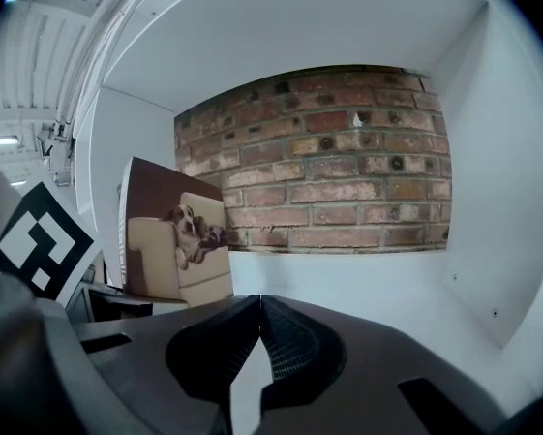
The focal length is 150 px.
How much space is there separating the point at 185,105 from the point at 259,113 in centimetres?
21.6

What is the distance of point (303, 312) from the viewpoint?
0.242 ft

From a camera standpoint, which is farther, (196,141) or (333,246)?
(196,141)

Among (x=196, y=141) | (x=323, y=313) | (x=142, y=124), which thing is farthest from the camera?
(x=196, y=141)

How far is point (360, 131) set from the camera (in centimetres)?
30.3

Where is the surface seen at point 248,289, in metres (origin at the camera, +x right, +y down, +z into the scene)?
(-0.060, 0.190, 0.359)

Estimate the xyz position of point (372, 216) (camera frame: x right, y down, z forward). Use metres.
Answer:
(0.251, -0.005, 0.330)

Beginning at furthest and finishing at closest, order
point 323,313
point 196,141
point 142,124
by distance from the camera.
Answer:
1. point 196,141
2. point 142,124
3. point 323,313

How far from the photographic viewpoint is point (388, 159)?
0.30 metres

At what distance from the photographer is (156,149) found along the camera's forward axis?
29.8 cm

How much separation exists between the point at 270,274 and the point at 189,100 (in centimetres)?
51.4

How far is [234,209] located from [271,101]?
1.069ft

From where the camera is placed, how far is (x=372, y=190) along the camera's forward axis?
1.053 ft

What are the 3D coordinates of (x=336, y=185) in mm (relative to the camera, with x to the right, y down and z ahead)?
(158, -79, 343)

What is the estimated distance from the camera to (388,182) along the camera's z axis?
0.31 meters

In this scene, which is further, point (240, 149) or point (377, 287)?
point (240, 149)

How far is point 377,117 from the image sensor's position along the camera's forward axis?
0.28 metres

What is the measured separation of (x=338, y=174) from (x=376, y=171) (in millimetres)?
94

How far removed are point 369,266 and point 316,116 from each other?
373 mm

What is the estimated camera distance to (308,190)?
1.193 feet

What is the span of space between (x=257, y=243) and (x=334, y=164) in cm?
29.6

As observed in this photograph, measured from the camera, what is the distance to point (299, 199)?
37.3cm

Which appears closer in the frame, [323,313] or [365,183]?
[323,313]
